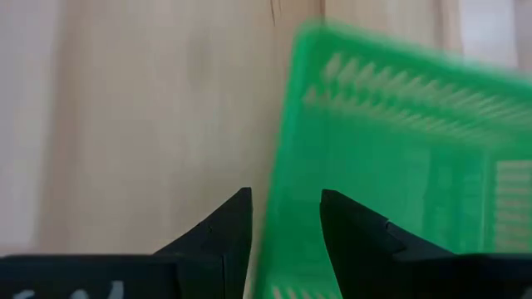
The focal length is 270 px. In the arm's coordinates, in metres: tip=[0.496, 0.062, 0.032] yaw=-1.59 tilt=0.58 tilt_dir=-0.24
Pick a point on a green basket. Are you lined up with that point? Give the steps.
Green basket: pixel (407, 121)
Going straight down, the gripper lands at: (275, 199)
Gap right in the image ~ 0.083 m
Gap up in the image ~ 0.048 m
Image right, in the arm's axes = (cos(yaw), sin(yaw)) = (cos(-1.59), sin(-1.59)) = (-0.019, -1.000)
Image up, in the arm's axes = (-sin(yaw), cos(yaw)) = (1.000, -0.019)
Move = gap right * image right + gap up * image up = 0.083 * (-0.019, -1.000) + 0.048 * (1.000, -0.019) = (0.046, -0.084) m
Target = tip + move = (0.496, 0.062) + (0.046, -0.084) = (0.542, -0.022) m
Distance to move = sqrt(0.046**2 + (-0.084)**2) = 0.096 m
Lined up (within 0.02 m)? 0.096 >= 0.02, so no
